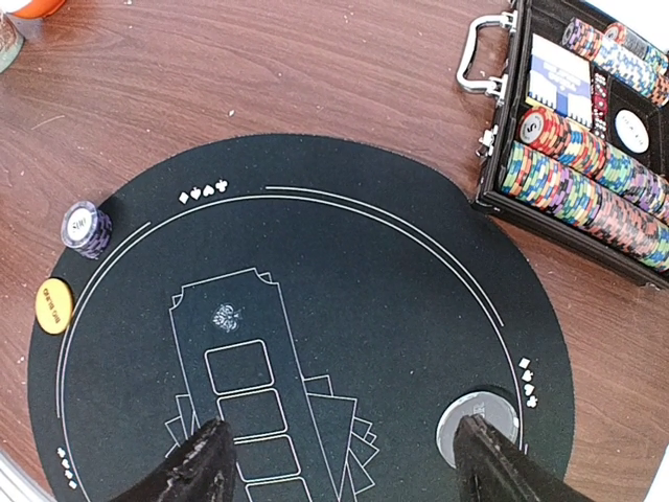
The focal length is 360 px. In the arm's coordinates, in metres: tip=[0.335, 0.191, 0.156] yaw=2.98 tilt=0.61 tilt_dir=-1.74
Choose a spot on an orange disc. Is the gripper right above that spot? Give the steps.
Orange disc: pixel (52, 304)
Where the gripper would land: (343, 370)
Offset right in the picture ≈ -0.253 m
Offset up in the picture ≈ 0.040 m
Picture right, in the arm's axes = (cos(yaw), sin(yaw)) = (cos(2.98), sin(2.98)) = (-0.987, 0.161)
Picture up, in the arm's axes = (-sin(yaw), cos(yaw)) = (-0.161, -0.987)
Move = offset right × picture right + offset up × picture up = -0.253 × (-0.987, 0.161) + 0.040 × (-0.161, -0.987) = (0.243, -0.080) m
Target = tip + move = (0.335, 0.191) + (0.243, -0.080) = (0.578, 0.111) m
Distance to move = √(0.243² + (-0.080)²) = 0.256 m
Lined up (within 0.02 m)? 0.256 ≥ 0.02, so no
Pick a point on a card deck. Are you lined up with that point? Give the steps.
Card deck: pixel (557, 78)
Where the gripper would land: (343, 370)
Offset right in the picture ≈ 0.195 m
Offset up in the picture ≈ 0.226 m
Picture right, in the arm's axes = (cos(yaw), sin(yaw)) = (cos(2.98), sin(2.98)) = (-0.987, 0.161)
Picture up, in the arm's axes = (-sin(yaw), cos(yaw)) = (-0.161, -0.987)
Move = offset right × picture right + offset up × picture up = 0.195 × (-0.987, 0.161) + 0.226 × (-0.161, -0.987) = (-0.229, -0.192) m
Target = tip + move = (0.335, 0.191) + (-0.229, -0.192) = (0.106, -0.001) m
Distance to move = √((-0.229)² + (-0.192)²) = 0.299 m
Lined up (within 0.02 m)? 0.299 ≥ 0.02, so no
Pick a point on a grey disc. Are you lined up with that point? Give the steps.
Grey disc: pixel (500, 412)
Where the gripper would land: (343, 370)
Offset right in the picture ≈ 0.113 m
Offset up in the picture ≈ -0.039 m
Picture right, in the arm's axes = (cos(yaw), sin(yaw)) = (cos(2.98), sin(2.98)) = (-0.987, 0.161)
Picture up, in the arm's axes = (-sin(yaw), cos(yaw)) = (-0.161, -0.987)
Move = offset right × picture right + offset up × picture up = 0.113 × (-0.987, 0.161) + (-0.039) × (-0.161, -0.987) = (-0.105, 0.057) m
Target = tip + move = (0.335, 0.191) + (-0.105, 0.057) = (0.230, 0.248) m
Distance to move = √((-0.105)² + 0.057²) = 0.119 m
Lined up (within 0.02 m)? 0.119 ≥ 0.02, so no
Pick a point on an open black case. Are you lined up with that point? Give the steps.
Open black case: pixel (491, 157)
Where the gripper would land: (343, 370)
Offset right in the picture ≈ 0.109 m
Offset up in the picture ≈ 0.142 m
Picture right, in the arm's axes = (cos(yaw), sin(yaw)) = (cos(2.98), sin(2.98)) = (-0.987, 0.161)
Picture up, in the arm's axes = (-sin(yaw), cos(yaw)) = (-0.161, -0.987)
Move = offset right × picture right + offset up × picture up = 0.109 × (-0.987, 0.161) + 0.142 × (-0.161, -0.987) = (-0.130, -0.123) m
Target = tip + move = (0.335, 0.191) + (-0.130, -0.123) = (0.205, 0.068) m
Distance to move = √((-0.130)² + (-0.123)²) = 0.179 m
Lined up (within 0.02 m)? 0.179 ≥ 0.02, so no
